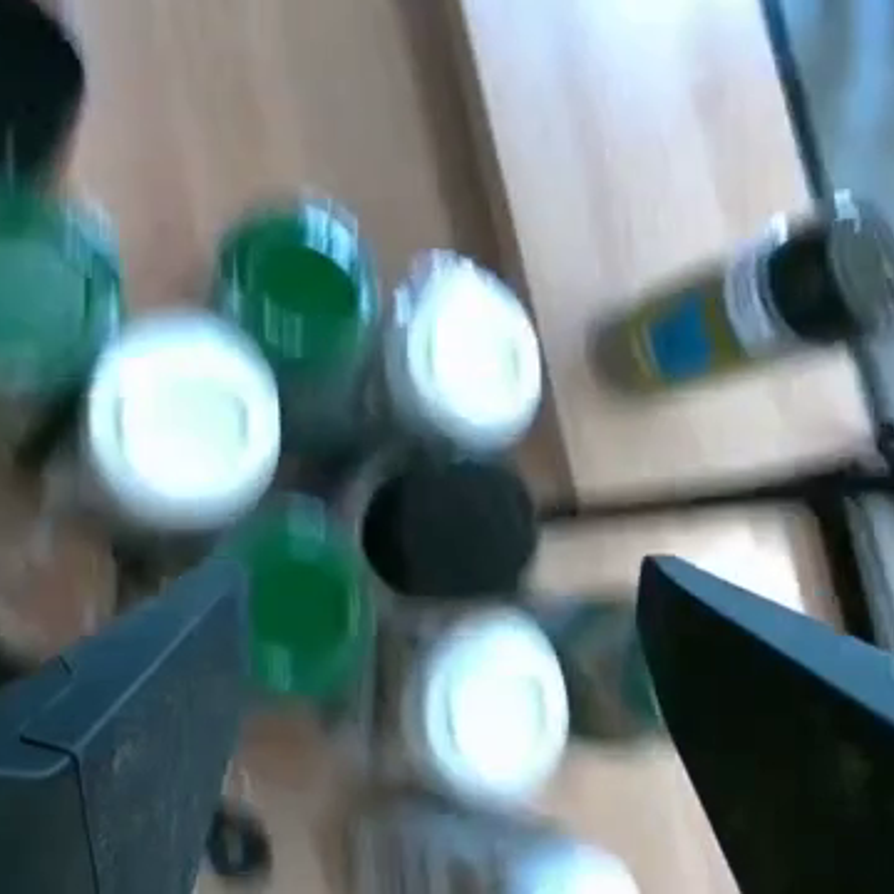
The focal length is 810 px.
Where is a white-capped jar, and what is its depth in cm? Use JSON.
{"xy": [460, 368], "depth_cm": 22.0}
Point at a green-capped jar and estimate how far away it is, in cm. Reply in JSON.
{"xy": [294, 269], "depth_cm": 20.4}
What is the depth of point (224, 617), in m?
0.091
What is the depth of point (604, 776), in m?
0.348
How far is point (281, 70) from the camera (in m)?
0.333
